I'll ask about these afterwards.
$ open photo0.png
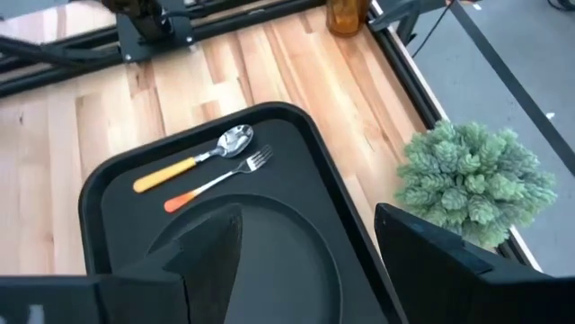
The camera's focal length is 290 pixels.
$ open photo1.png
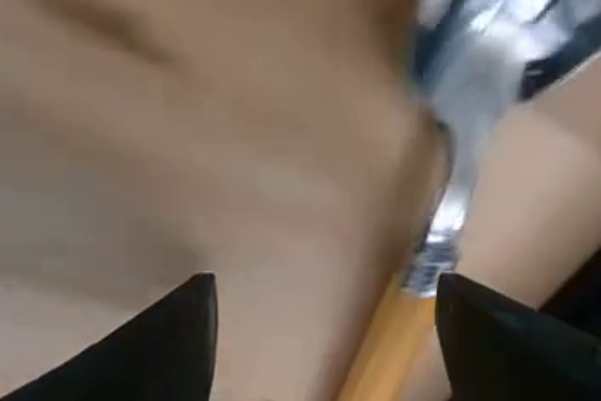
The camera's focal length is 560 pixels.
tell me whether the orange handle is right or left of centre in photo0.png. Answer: Left.
